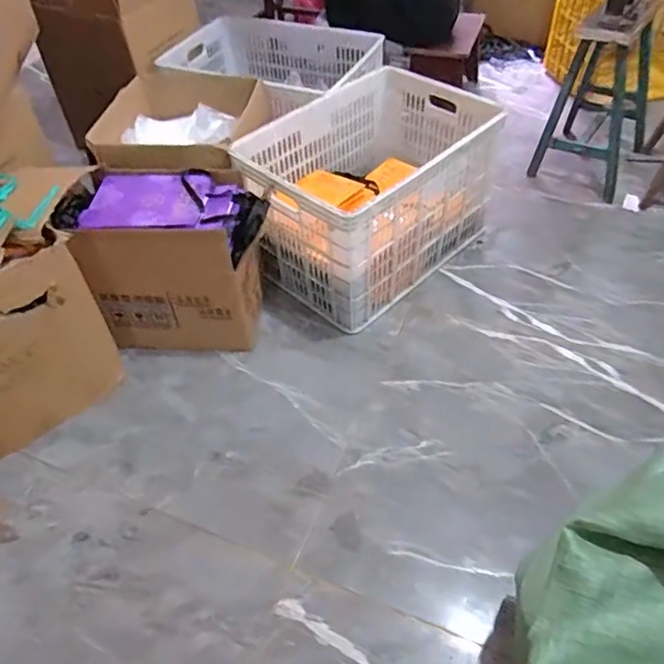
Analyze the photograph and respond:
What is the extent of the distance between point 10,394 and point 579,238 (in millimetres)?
1722

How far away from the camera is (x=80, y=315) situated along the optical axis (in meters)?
1.30

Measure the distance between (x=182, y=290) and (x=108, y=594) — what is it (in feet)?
2.28

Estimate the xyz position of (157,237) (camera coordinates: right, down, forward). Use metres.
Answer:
(-0.406, -0.219, 1.337)

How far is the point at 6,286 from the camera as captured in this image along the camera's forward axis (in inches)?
46.35

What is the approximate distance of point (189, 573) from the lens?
3.944ft

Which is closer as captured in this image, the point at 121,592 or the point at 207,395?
the point at 121,592

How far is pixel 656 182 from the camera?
6.454 feet

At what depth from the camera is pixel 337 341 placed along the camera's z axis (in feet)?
5.27

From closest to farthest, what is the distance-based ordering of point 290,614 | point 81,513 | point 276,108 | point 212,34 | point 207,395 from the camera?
point 290,614
point 81,513
point 207,395
point 276,108
point 212,34

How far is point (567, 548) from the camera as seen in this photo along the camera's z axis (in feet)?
2.20

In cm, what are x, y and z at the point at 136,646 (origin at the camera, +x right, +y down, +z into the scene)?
(-37.2, 59.8, 109.4)

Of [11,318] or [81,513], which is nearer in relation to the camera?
[11,318]

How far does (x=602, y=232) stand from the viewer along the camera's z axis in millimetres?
1929

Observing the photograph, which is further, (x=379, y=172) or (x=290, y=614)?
(x=379, y=172)

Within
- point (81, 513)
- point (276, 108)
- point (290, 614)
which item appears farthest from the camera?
point (276, 108)

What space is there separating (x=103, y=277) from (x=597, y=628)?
1262 mm

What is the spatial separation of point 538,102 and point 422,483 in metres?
1.90

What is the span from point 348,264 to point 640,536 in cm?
92.7

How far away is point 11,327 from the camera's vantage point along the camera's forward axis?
121.0 centimetres

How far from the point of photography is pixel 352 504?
1.25 meters

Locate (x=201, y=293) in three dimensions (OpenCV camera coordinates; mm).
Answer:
(-323, -94, 1423)

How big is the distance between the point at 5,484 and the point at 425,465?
3.243 feet
